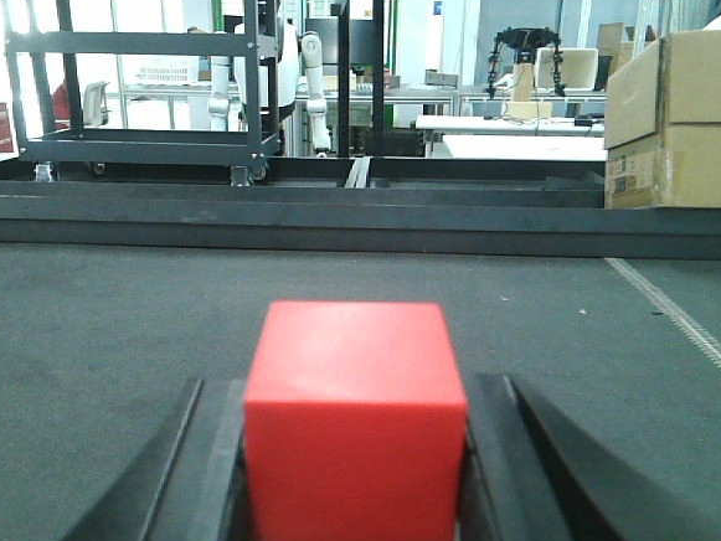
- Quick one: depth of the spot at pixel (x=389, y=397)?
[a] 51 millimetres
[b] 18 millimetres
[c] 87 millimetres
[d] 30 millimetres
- [c]
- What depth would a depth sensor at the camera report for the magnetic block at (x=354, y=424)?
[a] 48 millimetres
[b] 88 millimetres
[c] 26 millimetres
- [b]
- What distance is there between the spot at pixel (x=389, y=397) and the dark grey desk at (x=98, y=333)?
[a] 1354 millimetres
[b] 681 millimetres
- [b]
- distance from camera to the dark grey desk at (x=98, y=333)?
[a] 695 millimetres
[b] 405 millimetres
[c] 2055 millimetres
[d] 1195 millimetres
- [a]
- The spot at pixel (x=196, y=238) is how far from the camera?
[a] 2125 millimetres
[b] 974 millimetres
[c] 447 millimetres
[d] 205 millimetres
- [b]
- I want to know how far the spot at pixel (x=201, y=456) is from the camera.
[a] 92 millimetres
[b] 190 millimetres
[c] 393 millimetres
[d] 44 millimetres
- [a]
